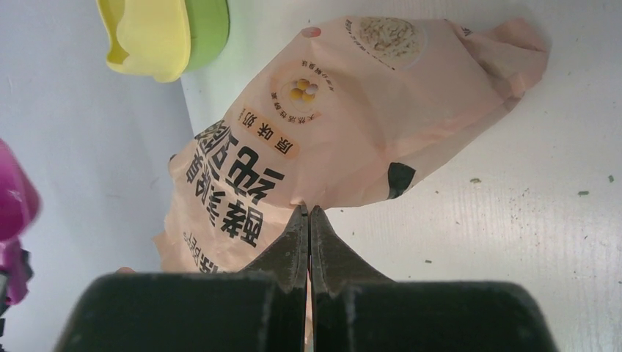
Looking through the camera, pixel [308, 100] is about 16.0 centimeters away.
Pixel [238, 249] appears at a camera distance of 16.7 centimeters.
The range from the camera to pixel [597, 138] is 17.6 centimeters.
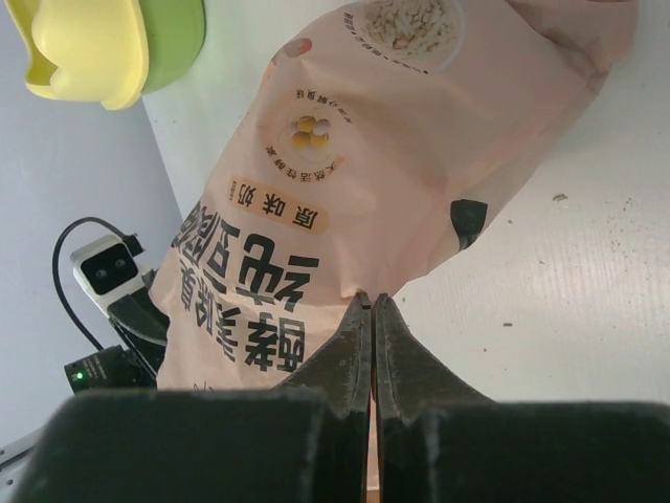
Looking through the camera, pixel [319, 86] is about 15.8 centimeters away.
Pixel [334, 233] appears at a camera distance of 15.4 centimeters.
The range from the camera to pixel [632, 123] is 18.9 centimeters.
